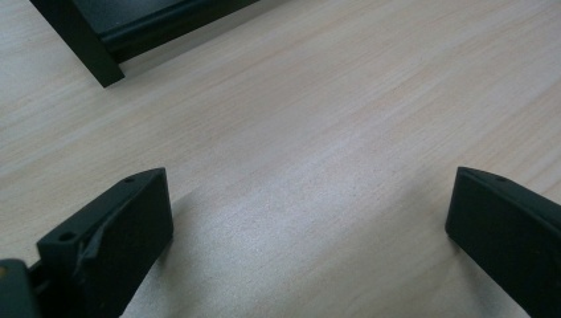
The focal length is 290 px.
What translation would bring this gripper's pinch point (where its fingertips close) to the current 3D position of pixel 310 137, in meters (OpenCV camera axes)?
(0.003, -0.017, 0.005)

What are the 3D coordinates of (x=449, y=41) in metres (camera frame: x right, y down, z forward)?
(0.085, -0.059, 0.144)

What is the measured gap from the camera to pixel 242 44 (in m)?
0.142

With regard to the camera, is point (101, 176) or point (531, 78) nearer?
point (101, 176)

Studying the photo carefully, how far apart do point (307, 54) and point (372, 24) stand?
4.1 centimetres

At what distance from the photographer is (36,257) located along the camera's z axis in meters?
0.093

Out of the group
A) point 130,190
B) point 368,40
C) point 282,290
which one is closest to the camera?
point 130,190

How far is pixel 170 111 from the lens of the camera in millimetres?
124

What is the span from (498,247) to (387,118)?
6.6cm

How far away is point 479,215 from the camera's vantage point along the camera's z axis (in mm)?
75

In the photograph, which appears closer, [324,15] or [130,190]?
[130,190]

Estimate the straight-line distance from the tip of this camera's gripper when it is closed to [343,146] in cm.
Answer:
2.1

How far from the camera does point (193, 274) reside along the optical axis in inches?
3.76

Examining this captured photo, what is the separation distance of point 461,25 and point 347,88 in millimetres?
77

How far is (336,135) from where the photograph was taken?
0.119 m

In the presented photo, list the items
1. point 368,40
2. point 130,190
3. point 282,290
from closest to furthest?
1. point 130,190
2. point 282,290
3. point 368,40

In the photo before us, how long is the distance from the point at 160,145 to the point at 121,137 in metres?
0.018

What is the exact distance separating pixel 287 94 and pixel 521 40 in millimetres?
125

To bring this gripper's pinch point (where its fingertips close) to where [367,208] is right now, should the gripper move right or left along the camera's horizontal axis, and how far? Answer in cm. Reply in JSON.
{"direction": "right", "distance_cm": 2.2}

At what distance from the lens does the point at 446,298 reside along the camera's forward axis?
9.3 centimetres

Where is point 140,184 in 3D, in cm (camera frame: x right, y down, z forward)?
(-3.6, 0.6, 7.3)

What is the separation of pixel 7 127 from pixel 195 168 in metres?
0.083

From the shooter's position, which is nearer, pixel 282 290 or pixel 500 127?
pixel 282 290

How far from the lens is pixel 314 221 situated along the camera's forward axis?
0.104 meters

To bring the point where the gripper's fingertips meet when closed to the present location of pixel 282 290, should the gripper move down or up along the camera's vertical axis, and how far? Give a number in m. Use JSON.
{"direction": "down", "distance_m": 0.036}

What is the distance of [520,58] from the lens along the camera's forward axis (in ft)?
0.458

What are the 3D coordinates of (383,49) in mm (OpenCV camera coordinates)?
(51, -54, 141)
